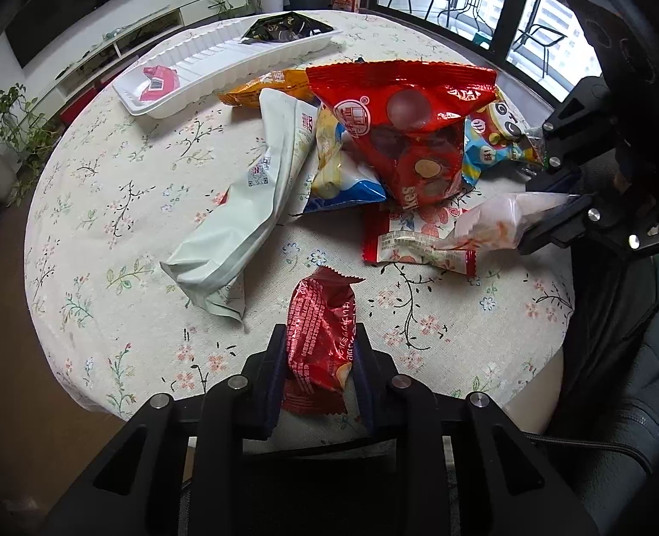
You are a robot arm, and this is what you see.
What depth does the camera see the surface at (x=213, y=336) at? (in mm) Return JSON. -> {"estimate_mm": 131}
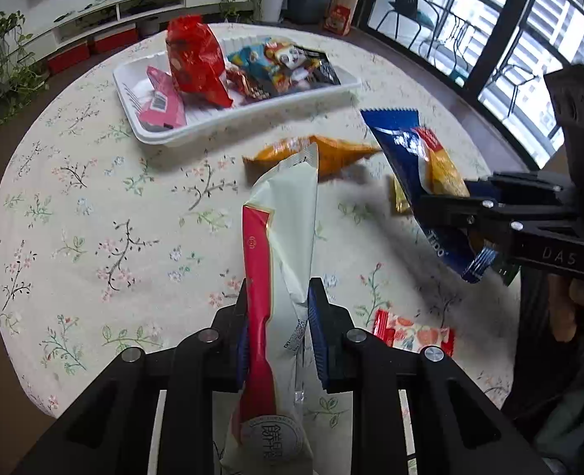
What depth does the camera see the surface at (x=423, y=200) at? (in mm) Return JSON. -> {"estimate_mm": 137}
